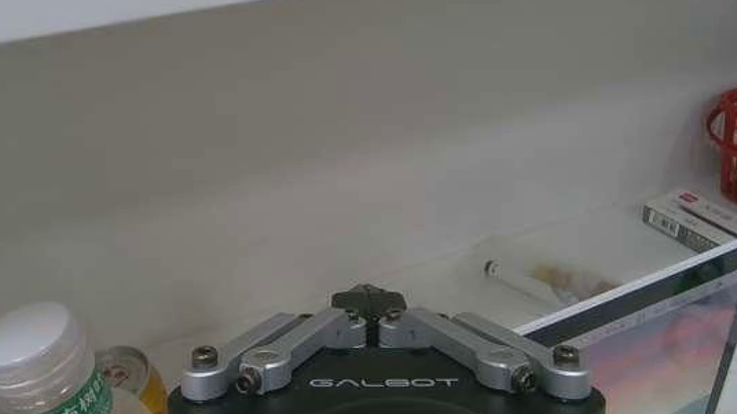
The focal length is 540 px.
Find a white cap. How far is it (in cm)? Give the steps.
Location: (32, 351)
Edges: (18, 309), (43, 391)
Span in the image = √((43 − 18)² + (391 − 309)²) = 86 px
True span ≈ 3.8 cm
Distance = focal length × true span / span in the image = 540 × 3.8 / 86 = 23.9 cm
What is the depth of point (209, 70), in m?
0.408
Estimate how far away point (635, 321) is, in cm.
21.5
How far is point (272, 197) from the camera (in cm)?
47.3
